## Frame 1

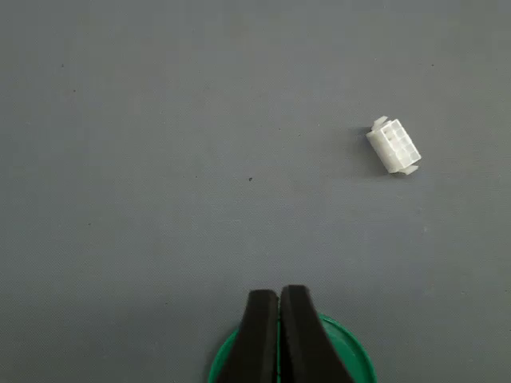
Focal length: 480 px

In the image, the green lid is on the right.
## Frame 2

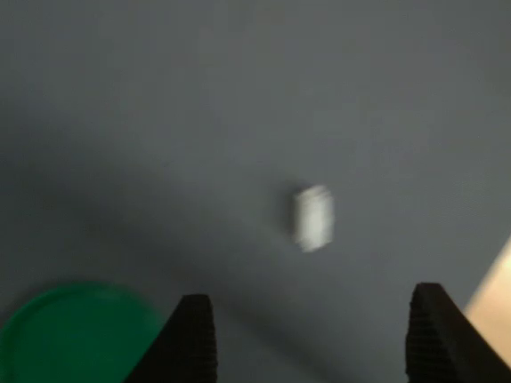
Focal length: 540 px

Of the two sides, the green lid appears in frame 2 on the left.
